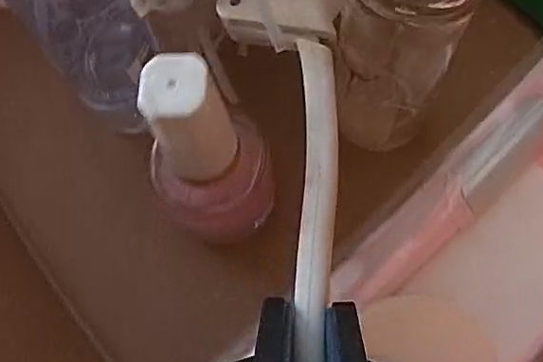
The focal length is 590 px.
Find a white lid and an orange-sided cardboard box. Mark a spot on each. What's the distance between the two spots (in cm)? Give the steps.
White lid: pixel (179, 102), depth ≈ 10.6 cm
Orange-sided cardboard box: pixel (22, 295), depth ≈ 14.5 cm
Offset across the image ≈ 7.1 cm
Depth offset = 14.5 − 10.6 = 3.9 cm
Total distance = √(offset across the image² + depth offset²) = √(7.1² + 3.9²) = 8.1 cm
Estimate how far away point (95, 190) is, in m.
0.18
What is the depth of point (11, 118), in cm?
18.6
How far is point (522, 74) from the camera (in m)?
0.18
